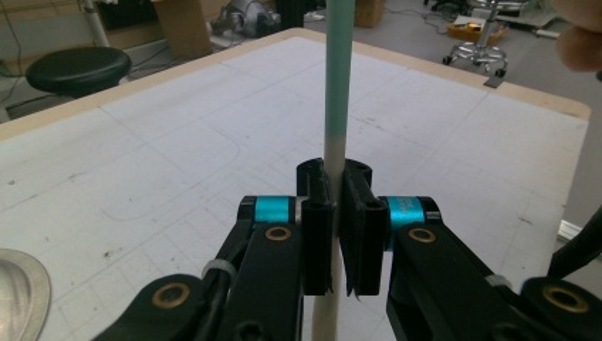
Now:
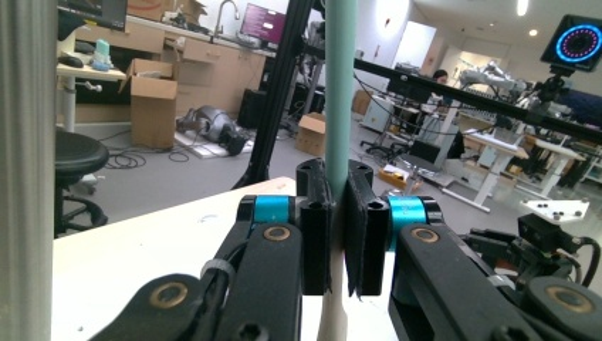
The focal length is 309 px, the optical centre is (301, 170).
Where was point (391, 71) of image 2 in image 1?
out of view
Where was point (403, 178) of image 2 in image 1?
[480, 27]
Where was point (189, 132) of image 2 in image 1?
[226, 33]
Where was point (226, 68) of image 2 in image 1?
out of view
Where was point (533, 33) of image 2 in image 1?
out of view
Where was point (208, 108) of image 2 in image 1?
[238, 1]
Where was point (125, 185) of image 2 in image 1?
hidden
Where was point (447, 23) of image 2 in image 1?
out of view
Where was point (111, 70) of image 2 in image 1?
out of view
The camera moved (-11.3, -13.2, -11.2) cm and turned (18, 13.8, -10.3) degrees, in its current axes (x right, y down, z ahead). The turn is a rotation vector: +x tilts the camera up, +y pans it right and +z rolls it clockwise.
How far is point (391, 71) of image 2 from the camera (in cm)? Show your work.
Match in image 1: out of view, so can't triangulate
Estimated depth ≈ 114.3 cm
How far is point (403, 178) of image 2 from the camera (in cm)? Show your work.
Match in image 1: (480, 27)
Lens distortion: small
Without the rotation = (480, 27) rotated by (-18, -13.8, 10.3) degrees = (393, 163)
Shift in y = 163 − 178 = -15 px
Pixels from centre = 163 − 170 = -7 px
Depth = (focal length × move down − pixels from centre × move ahead) / shift = (309 × (-13.2) − (-7) × (-11.2)) / (-15) = (-4078.8 − 78.4) / (-15) = -4157.2 / (-15) = 277.1 cm
